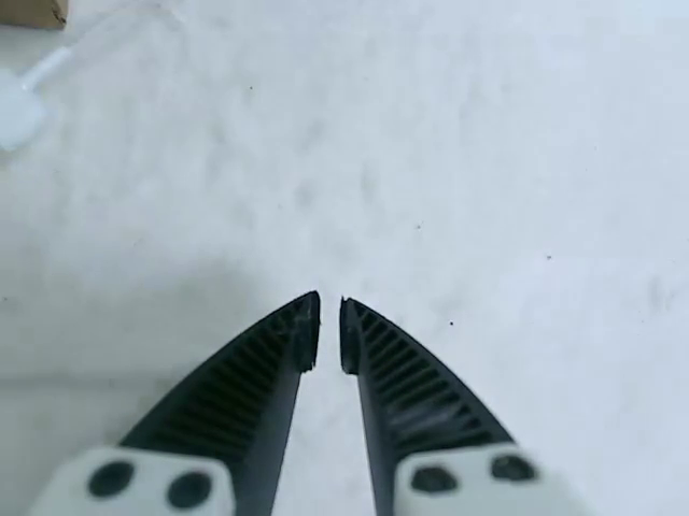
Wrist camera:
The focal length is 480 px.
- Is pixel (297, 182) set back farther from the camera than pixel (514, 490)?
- yes
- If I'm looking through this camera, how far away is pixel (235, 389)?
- It's 4.0 in away.
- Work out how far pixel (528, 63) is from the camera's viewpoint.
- Pixel (528, 63) sits about 11.5 in away.
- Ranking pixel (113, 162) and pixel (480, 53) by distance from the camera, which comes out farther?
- Pixel (480, 53) is the more distant one.
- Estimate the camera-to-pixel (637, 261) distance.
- I'd say 11.0 in.
